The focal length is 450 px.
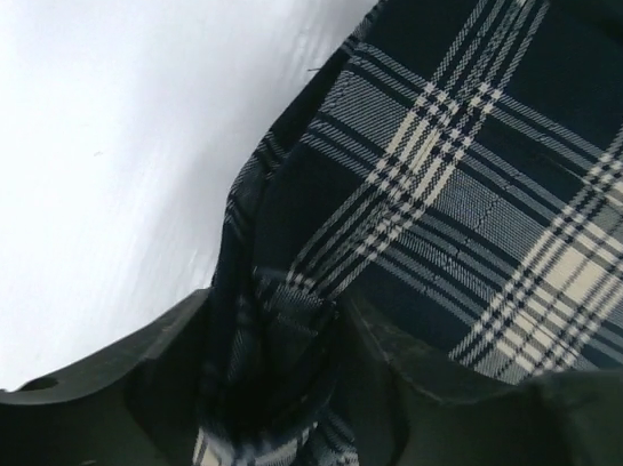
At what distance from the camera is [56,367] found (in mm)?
232

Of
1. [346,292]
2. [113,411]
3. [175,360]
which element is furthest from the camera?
[346,292]

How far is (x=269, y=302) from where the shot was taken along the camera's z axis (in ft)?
0.466

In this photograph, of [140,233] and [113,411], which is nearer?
[113,411]

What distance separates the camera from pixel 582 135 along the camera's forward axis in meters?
0.164

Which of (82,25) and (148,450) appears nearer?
(148,450)

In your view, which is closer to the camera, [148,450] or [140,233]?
[148,450]

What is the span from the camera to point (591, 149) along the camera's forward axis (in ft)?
0.541

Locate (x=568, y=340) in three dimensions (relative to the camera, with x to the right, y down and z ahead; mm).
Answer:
(95, 40, 166)

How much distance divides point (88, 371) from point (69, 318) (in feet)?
0.575

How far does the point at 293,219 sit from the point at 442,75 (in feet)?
0.233

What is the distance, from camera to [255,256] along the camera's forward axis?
0.144 meters

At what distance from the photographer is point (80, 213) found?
0.725 ft

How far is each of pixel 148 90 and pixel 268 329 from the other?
0.140 metres

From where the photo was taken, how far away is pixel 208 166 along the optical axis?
0.222m

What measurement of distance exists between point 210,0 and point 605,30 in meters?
0.164

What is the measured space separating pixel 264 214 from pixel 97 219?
120 mm

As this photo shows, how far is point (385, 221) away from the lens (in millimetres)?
154

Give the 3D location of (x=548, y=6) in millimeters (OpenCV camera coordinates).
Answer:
(84, -80, 163)

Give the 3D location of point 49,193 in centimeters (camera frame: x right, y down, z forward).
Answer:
(-13.1, -2.0, 21.9)

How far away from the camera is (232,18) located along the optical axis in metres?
0.212

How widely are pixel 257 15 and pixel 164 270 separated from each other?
0.436 feet

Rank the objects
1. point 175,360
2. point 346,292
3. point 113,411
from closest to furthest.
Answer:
1. point 113,411
2. point 175,360
3. point 346,292
